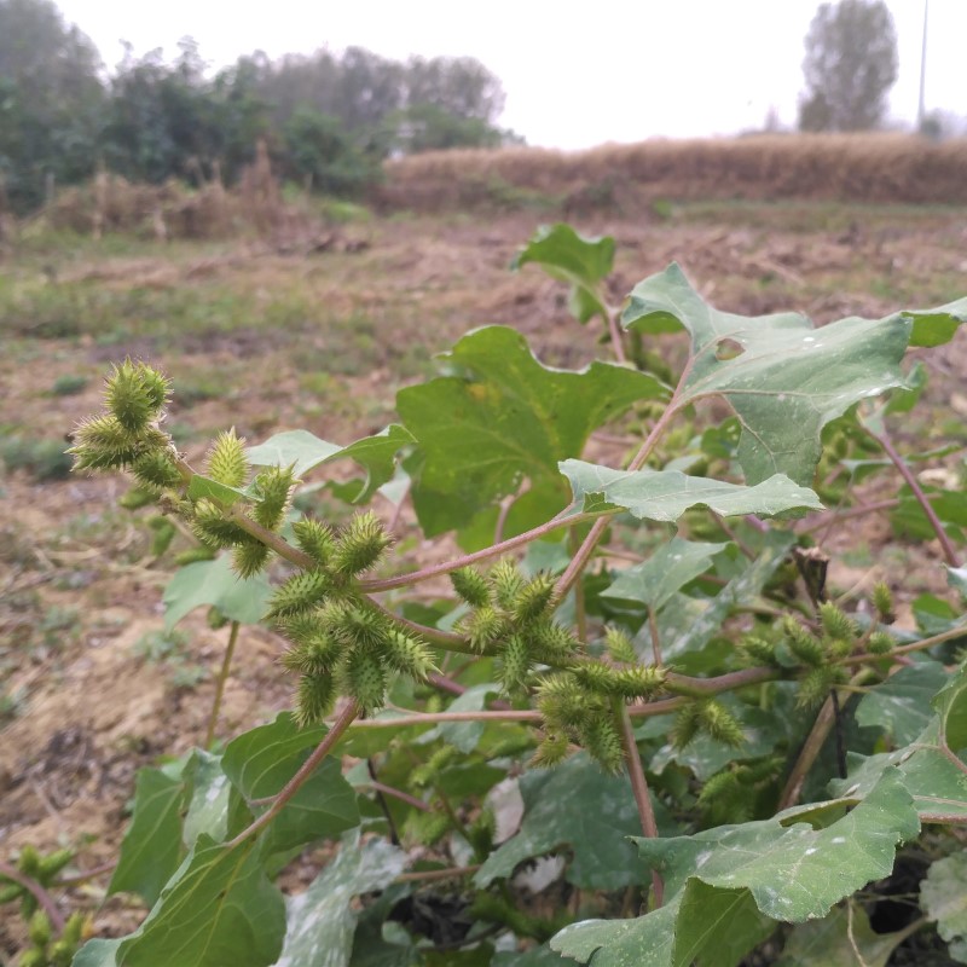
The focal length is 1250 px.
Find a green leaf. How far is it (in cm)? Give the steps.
Location: (774, 369)
Edges: (624, 316), (899, 386)
Size in pixels = sqrt((899 - 624)**2 + (386 - 316)**2) = 284 px
True size ~ 10.4 cm
Distance = focal length * true size / size in pixels = 1250 * 10.4 / 284 = 45.8 cm
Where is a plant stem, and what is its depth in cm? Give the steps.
Location: (633, 711)
Edges: (354, 729), (779, 675)
Size in pixels = sqrt((779 - 354)**2 + (729 - 675)**2) = 428 px
True size ~ 14.7 cm
Distance = focal length * true size / size in pixels = 1250 * 14.7 / 428 = 42.9 cm
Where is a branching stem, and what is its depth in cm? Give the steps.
Location: (640, 791)
Edges: (620, 701), (661, 904)
Size in pixels = sqrt((661 - 620)**2 + (904 - 701)**2) = 207 px
True size ~ 6.7 cm
Distance = focal length * true size / size in pixels = 1250 * 6.7 / 207 = 40.5 cm
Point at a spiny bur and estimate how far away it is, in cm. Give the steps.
Location: (135, 394)
Edges: (134, 363), (137, 432)
Size in pixels = sqrt((137 - 134)**2 + (432 - 363)**2) = 69 px
True size ~ 1.9 cm
Distance = focal length * true size / size in pixels = 1250 * 1.9 / 69 = 34.4 cm
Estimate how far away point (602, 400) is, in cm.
53.1
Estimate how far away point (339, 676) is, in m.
0.366
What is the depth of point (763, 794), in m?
0.478
